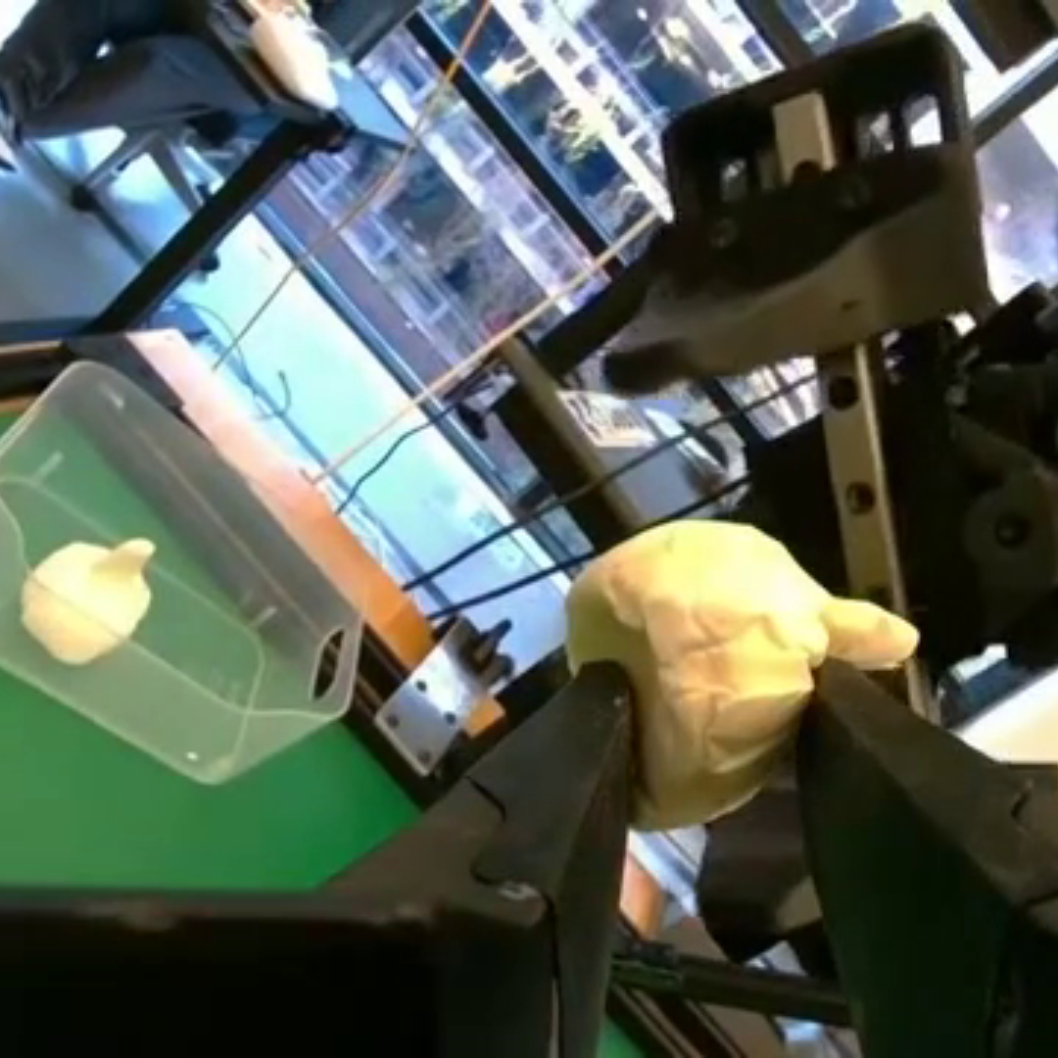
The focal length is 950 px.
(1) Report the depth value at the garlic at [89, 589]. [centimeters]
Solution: 44.2 cm
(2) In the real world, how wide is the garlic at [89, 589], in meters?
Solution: 0.056 m
